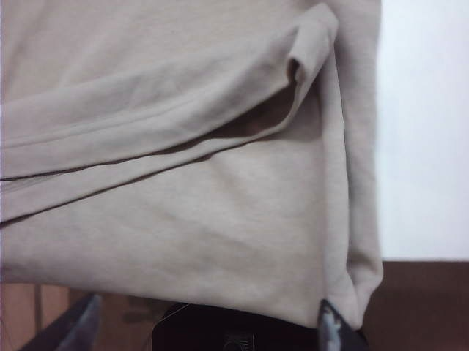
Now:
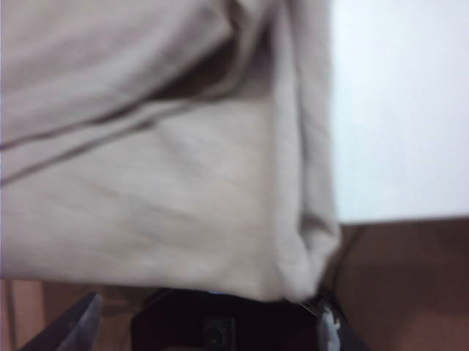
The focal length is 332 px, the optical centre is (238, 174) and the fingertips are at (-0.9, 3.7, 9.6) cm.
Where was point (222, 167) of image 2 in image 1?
[274, 201]
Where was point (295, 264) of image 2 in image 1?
[343, 297]
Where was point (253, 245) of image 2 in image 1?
[302, 274]
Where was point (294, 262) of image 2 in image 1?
[342, 295]
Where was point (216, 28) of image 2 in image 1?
[275, 79]
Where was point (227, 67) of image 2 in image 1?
[282, 113]
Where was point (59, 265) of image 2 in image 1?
[121, 278]
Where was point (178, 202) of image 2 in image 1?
[232, 230]
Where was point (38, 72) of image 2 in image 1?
[109, 107]
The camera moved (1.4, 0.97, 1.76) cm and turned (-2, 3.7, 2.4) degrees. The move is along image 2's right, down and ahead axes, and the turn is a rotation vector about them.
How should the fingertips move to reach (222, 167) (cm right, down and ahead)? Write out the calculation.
Match in image 1: (274, 201)
Lens distortion: small
With the camera's turn undone = (274, 201) rotated by (2, -3.7, -2.4) degrees = (253, 188)
Disparity in x = 253 − 222 = 31 px
Pixels from centre = 253 − 238 = 15 px
Depth = (focal length × move right − pixels from centre × move ahead) ÷ disparity = (332 × 1.4 − 15 × 1.76) ÷ 31 = (464.8 − 26.4) ÷ 31 = 438.4 ÷ 31 = 14.1 cm
Right of the camera = (x − centre x) × depth ÷ focal length = (222 − 238) × 14.1 ÷ 332 = -0.7 cm
Down from the camera = (y − centre y) × depth ÷ focal length = (167 − 174) × 14.1 ÷ 332 = -0.3 cm
From the fingertips = (right, down, depth) − fingertips = (-0.7, -0.3, 14.1) − (-0.9, 3.7, 9.6) = (0.2, -4.0, 4.5) cm
Would closing now pinch that exact spot? no
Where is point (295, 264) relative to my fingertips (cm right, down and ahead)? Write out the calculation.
Match in image 1: (343, 297)
Lens distortion: small
With the camera's turn undone = (343, 297) rotated by (2, -3.7, -2.4) degrees = (323, 278)
Disparity in x = 323 − 295 = 28 px
Pixels from centre = 323 − 238 = 85 px
Depth = (focal length × move right − pixels from centre × move ahead) ÷ disparity = (332 × 1.4 − 85 × 1.76) ÷ 28 = (464.8 − 149.6) ÷ 28 = 315.2 ÷ 28 = 11.3 cm
Right of the camera = (x − centre x) × depth ÷ focal length = (295 − 238) × 11.3 ÷ 332 = 1.9 cm
Down from the camera = (y − centre y) × depth ÷ focal length = (264 − 174) × 11.3 ÷ 332 = 3.1 cm
From the fingertips = (right, down, depth) − fingertips = (1.9, 3.1, 11.3) − (-0.9, 3.7, 9.6) = (2.8, -0.6, 1.7) cm
Would closing now pinch that exact spot? no
